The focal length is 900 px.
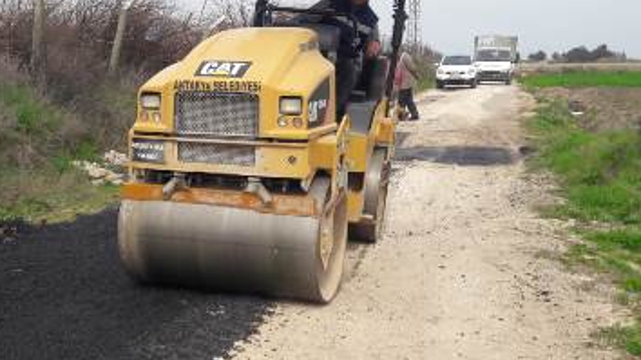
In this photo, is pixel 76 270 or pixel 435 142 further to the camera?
pixel 435 142

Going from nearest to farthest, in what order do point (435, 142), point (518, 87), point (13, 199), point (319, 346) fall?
1. point (319, 346)
2. point (13, 199)
3. point (435, 142)
4. point (518, 87)

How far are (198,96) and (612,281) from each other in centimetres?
388

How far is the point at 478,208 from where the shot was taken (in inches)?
404

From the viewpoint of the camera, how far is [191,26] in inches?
676

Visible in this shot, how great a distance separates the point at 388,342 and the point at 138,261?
5.80ft

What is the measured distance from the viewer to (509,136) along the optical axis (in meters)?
17.3

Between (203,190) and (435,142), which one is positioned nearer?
(203,190)

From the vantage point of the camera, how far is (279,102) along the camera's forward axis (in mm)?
5819

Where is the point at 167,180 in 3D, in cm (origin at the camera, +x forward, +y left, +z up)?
(616, 106, 0)

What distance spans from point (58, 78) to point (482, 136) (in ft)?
26.9

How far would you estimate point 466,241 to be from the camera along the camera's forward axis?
8.64m

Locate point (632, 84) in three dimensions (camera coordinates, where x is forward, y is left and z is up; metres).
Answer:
(40.06, -13.22, 4.08)

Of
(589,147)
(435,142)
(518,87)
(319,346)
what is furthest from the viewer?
(518,87)

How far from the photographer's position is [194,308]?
236 inches

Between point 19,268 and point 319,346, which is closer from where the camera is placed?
point 319,346

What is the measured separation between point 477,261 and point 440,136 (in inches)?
365

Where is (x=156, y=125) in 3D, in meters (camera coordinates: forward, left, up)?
(6.01, 1.11, 0.37)

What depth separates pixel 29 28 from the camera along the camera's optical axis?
505 inches

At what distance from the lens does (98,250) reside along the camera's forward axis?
7.39 m

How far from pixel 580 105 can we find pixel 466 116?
294 inches

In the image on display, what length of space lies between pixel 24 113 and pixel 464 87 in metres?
26.1

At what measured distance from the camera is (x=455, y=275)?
743 cm
